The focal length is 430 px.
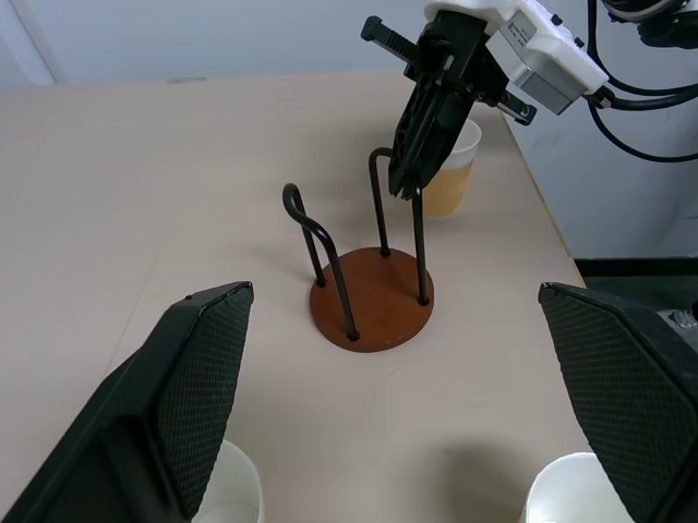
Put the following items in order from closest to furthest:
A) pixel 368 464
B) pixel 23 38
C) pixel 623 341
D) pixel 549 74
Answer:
pixel 623 341 → pixel 549 74 → pixel 368 464 → pixel 23 38

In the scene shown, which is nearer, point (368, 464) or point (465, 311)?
point (368, 464)

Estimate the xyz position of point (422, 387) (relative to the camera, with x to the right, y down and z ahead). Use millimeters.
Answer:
(51, 86, 297)

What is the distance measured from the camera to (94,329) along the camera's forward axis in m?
0.337

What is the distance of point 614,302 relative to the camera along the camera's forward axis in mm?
78

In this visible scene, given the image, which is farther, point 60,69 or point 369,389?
point 60,69

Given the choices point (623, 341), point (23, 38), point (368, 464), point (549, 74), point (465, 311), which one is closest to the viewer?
point (623, 341)

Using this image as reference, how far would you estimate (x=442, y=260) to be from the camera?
0.375 metres

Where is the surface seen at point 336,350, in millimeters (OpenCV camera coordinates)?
(-9, 64, 315)

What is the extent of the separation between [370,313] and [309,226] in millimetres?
100

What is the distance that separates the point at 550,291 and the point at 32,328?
38.9cm

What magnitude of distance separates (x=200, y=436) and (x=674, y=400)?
7.3 cm

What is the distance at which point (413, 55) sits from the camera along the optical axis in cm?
26.6

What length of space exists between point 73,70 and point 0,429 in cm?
74.6

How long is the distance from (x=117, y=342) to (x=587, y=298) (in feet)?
1.099

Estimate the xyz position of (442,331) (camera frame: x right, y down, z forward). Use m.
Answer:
(0.071, 0.052, 0.327)

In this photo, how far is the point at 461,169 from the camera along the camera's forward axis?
14.71 inches

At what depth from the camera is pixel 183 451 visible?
0.218 ft

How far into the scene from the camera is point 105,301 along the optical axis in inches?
14.02

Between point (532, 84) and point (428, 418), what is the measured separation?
0.680 ft

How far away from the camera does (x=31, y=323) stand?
0.345 m

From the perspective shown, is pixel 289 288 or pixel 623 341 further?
pixel 289 288

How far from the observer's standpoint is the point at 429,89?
0.255 meters
